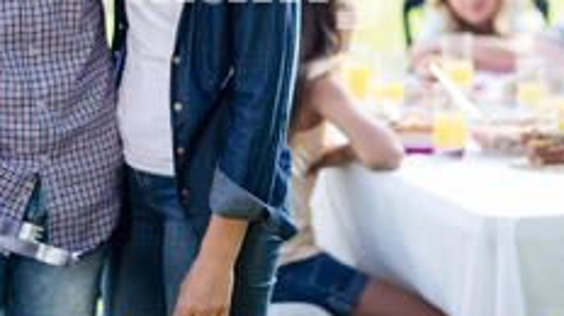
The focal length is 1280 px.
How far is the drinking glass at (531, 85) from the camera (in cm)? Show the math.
Edges: (530, 54), (533, 108)
Physical span ≈ 17.5 cm
Span in pixels = √((533 − 530)² + (108 − 54)²) = 54 px
Distance from the camera = focal length × physical span ÷ span in pixels = 1280 × 17.5 ÷ 54 = 414.8 cm
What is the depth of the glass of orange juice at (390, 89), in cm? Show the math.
Edges: (393, 51), (388, 119)
Physical span ≈ 22.4 cm
Span in pixels = √((393 − 388)² + (119 − 51)²) = 68 px
Distance from the camera = focal length × physical span ÷ span in pixels = 1280 × 22.4 ÷ 68 = 421.6 cm
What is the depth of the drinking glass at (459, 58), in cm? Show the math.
Edges: (458, 34), (462, 89)
Physical span ≈ 19.8 cm
Span in pixels = √((462 − 458)² + (89 − 34)²) = 55 px
Distance from the camera = focal length × physical span ÷ span in pixels = 1280 × 19.8 ÷ 55 = 460.8 cm
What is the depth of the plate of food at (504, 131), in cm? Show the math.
Edges: (469, 128), (537, 128)
Physical span ≈ 19.3 cm
Span in pixels = 537 − 469 = 68 px
Distance from the camera = focal length × physical span ÷ span in pixels = 1280 × 19.3 ÷ 68 = 363.3 cm
